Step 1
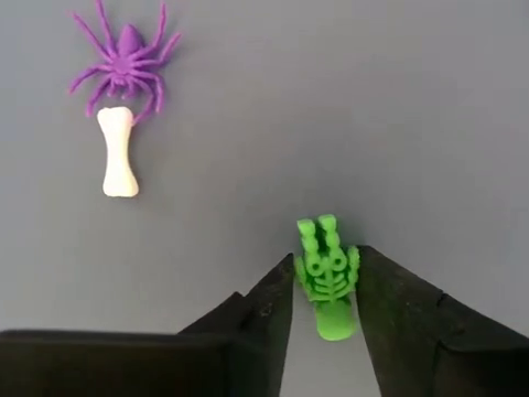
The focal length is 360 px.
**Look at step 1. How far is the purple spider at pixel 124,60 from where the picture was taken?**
About 97 mm

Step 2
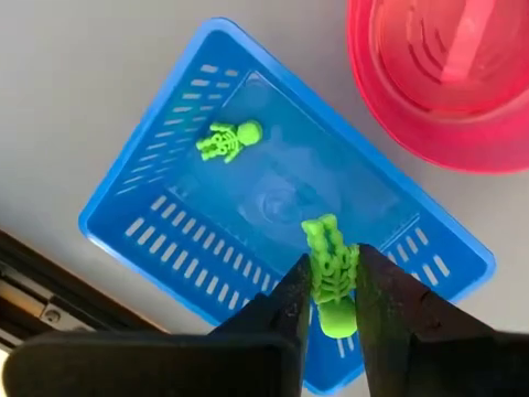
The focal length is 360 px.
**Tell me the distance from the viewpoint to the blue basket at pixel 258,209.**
About 213 mm

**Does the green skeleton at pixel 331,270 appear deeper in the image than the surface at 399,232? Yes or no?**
No

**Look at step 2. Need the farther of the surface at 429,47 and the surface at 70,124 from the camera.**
The surface at 70,124

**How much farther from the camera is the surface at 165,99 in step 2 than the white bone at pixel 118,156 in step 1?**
33 mm

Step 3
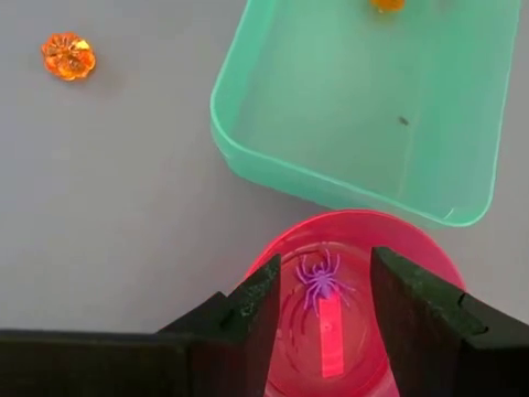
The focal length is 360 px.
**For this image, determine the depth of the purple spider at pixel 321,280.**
About 192 mm

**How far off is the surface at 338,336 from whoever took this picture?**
About 193 mm

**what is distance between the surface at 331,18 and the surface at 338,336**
About 196 mm

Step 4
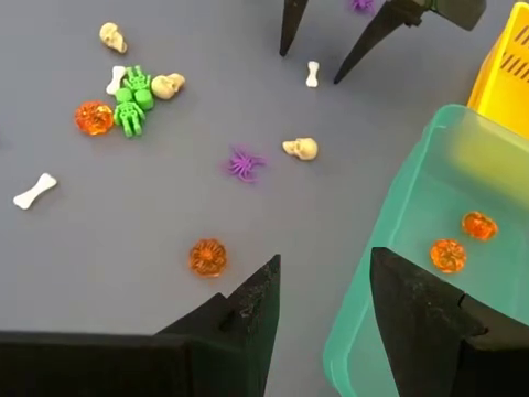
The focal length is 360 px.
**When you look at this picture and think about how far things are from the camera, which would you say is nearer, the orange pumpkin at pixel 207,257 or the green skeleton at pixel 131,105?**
The orange pumpkin

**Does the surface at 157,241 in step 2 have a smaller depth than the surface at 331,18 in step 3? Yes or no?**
Yes

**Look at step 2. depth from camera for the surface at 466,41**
About 163 mm

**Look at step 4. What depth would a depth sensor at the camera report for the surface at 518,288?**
About 244 mm

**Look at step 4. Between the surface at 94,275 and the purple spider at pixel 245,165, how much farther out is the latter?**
About 39 mm

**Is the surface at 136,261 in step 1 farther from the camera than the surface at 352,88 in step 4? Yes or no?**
No

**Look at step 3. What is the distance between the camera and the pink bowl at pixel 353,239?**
About 187 mm

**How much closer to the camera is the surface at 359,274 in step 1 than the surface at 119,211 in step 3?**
93 mm

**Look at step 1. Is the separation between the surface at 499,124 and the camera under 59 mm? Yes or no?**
No

